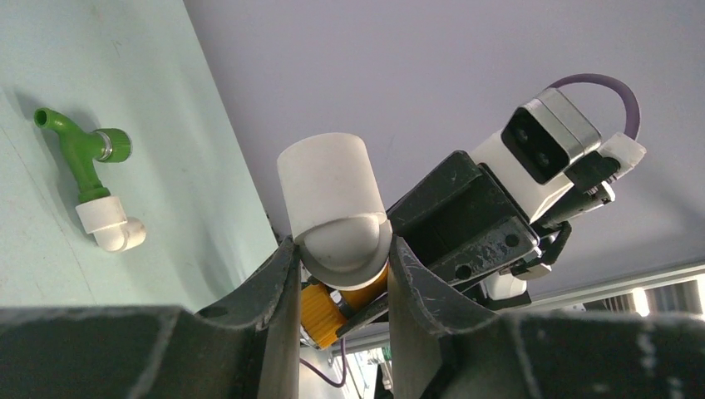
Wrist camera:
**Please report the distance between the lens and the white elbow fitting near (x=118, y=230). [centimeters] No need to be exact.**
Depth: 36 centimeters.

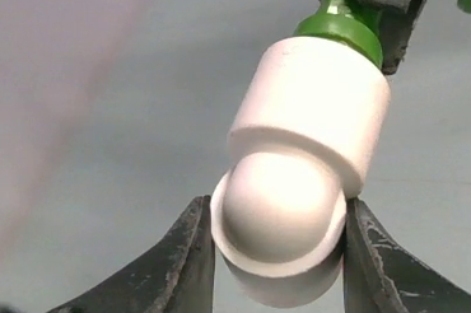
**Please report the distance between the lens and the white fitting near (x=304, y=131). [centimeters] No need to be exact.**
Depth: 13 centimeters.

